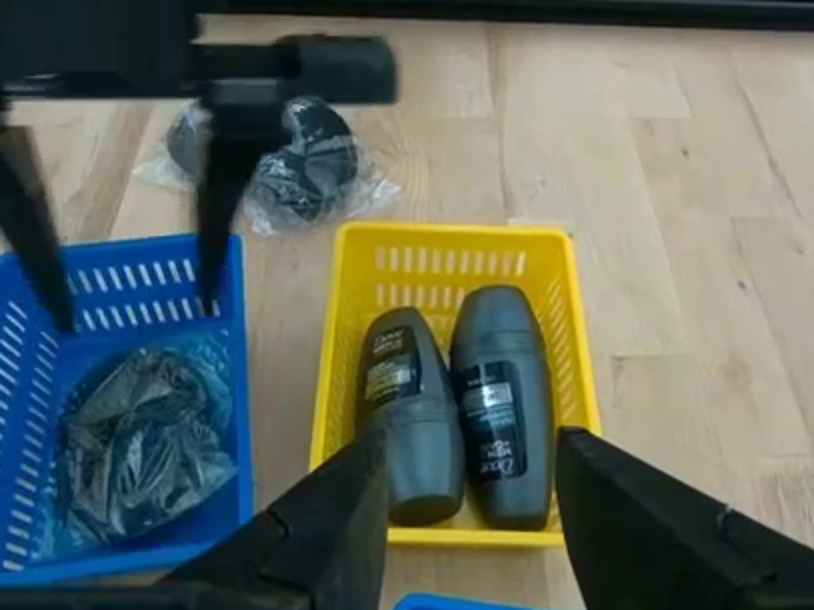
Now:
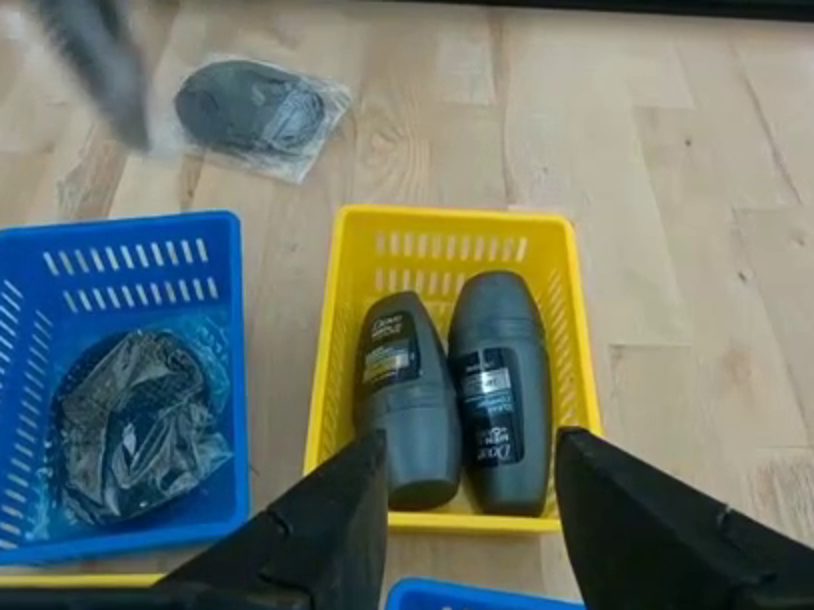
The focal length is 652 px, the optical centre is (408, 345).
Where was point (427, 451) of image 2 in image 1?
[429, 466]
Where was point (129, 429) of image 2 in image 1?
[133, 447]
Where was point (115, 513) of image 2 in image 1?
[120, 531]
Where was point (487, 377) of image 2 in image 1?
[488, 390]
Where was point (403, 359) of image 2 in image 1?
[404, 374]
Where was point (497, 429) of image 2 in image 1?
[499, 442]
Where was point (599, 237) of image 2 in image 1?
[598, 248]
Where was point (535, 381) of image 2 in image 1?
[536, 393]
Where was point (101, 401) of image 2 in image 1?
[105, 420]
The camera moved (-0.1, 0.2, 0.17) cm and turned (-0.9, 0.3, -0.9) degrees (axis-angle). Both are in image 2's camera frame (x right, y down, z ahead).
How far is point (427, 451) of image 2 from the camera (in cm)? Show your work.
Match in image 1: (429, 466)
Lens distortion: small
Without the rotation = (429, 466) rotated by (0.9, -0.3, 0.9) degrees = (424, 456)
Parallax in y = 456 - 451 = 5 px, too small to triangulate
Estimated depth ~ 26.0 cm
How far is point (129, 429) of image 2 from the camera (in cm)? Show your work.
Match in image 1: (133, 447)
Lens distortion: small
Without the rotation = (133, 447) rotated by (0.9, -0.3, 0.9) degrees = (128, 432)
Parallax in y = 432 - 429 = 3 px, too small to triangulate
Estimated depth ~ 28.6 cm
